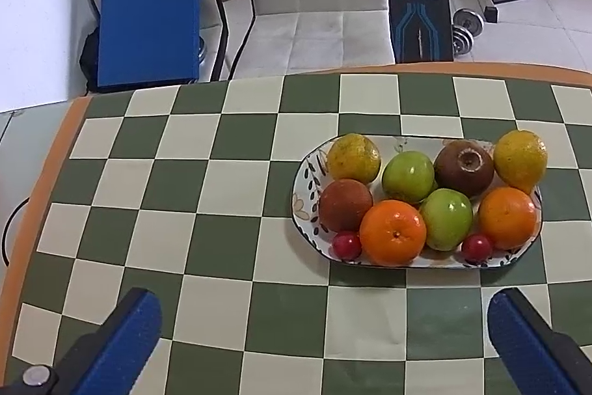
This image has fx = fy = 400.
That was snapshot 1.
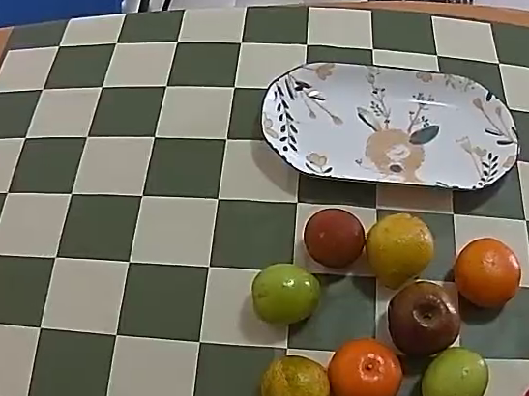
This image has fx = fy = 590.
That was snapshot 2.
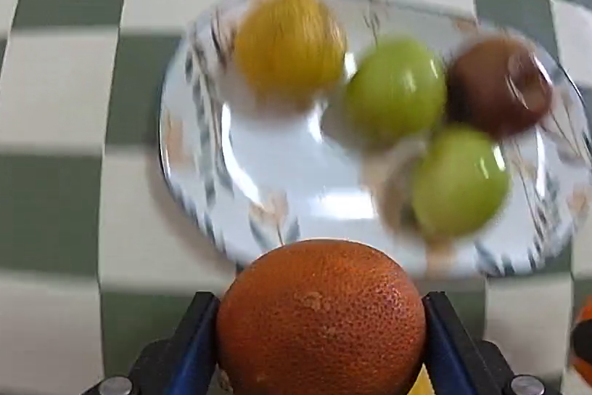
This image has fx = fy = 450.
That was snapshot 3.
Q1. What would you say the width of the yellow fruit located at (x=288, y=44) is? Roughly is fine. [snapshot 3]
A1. The yellow fruit located at (x=288, y=44) is roughly 6 cm across.

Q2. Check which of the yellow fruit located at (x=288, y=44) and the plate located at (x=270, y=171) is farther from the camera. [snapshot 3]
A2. Of the yellow fruit located at (x=288, y=44) and the plate located at (x=270, y=171), the one sitting further away is the plate.

